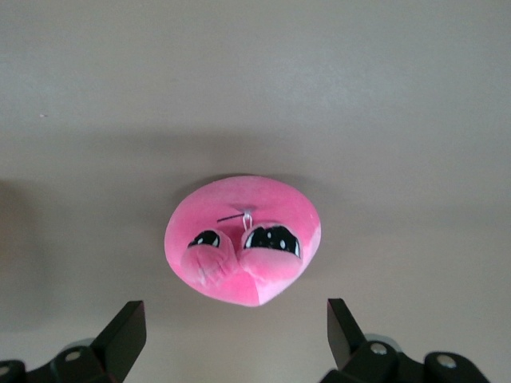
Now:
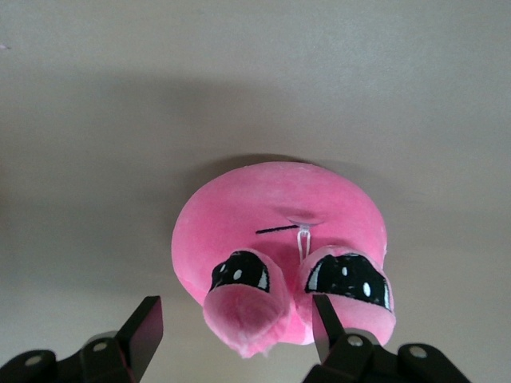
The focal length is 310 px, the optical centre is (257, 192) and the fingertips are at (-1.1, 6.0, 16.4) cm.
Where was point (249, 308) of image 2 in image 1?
[205, 256]
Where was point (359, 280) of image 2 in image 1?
[278, 239]
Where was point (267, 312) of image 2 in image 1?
[216, 257]
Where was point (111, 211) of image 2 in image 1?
[119, 229]
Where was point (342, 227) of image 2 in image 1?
[276, 213]
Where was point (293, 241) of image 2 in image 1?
[241, 223]
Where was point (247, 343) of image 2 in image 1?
[204, 276]
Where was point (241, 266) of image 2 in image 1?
[203, 236]
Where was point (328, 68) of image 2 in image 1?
[268, 108]
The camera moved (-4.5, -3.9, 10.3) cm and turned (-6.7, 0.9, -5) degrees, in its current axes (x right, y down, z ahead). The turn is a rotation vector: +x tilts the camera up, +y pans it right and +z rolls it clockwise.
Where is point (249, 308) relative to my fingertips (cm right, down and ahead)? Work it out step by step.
In image 1: (205, 256)
Lens distortion: small
Without the rotation = (205, 256) rotated by (6.7, -0.9, 5) degrees = (197, 214)
Shift in y = 214 - 308 = -94 px
Pixels from centre = 214 - 192 = 22 px
Depth = (focal length * move down - pixels from centre * move ahead) / shift = (310 * (-3.9) - 22 * 10.3) / (-94) = (-1209 - 226.6) / (-94) = -1435.6 / (-94) = 15.3 cm
Right of the camera = (x - centre x) * depth / focal length = (249 - 257) * 15.3 / 310 = -0.4 cm
Down from the camera = (y - centre y) * depth / focal length = (308 - 192) * 15.3 / 310 = 5.7 cm
Offset = (right, down, depth) - fingertips = (-0.4, 5.7, 15.3) - (-1.1, 6.0, 16.4) = (0.7, -0.3, -1.1) cm
Between the fingers? yes
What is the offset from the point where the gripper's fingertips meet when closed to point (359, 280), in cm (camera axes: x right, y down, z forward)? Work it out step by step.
In image 1: (278, 239)
Lens distortion: small
Without the rotation = (278, 239) rotated by (6.7, -0.9, 5) degrees = (270, 204)
Shift in x = 270 - 359 = -89 px
Pixels from centre = 270 - 257 = 13 px
Depth = (focal length * move right - pixels from centre * move ahead) / shift = (310 * (-4.5) - 13 * 10.3) / (-89) = (-1395 - 133.9) / (-89) = -1528.9 / (-89) = 17.2 cm
Right of the camera = (x - centre x) * depth / focal length = (359 - 257) * 17.2 / 310 = 5.7 cm
Down from the camera = (y - centre y) * depth / focal length = (280 - 192) * 17.2 / 310 = 4.9 cm
Offset = (right, down, depth) - fingertips = (5.7, 4.9, 17.2) - (-1.1, 6.0, 16.4) = (6.8, -1.1, 0.8) cm
Between the fingers? no
